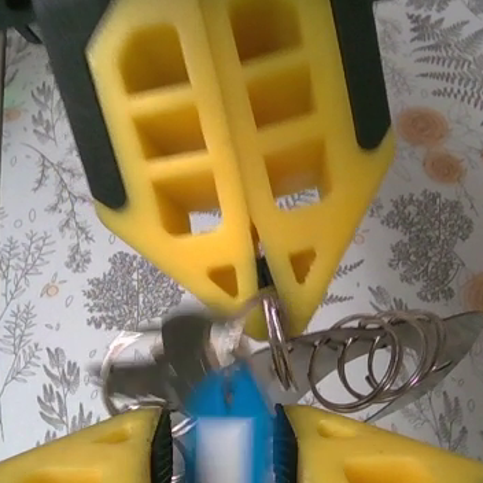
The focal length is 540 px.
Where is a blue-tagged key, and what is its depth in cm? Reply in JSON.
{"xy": [229, 478], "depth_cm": 8.1}
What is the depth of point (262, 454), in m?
0.082
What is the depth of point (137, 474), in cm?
6.9
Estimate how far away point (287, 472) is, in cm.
8.1
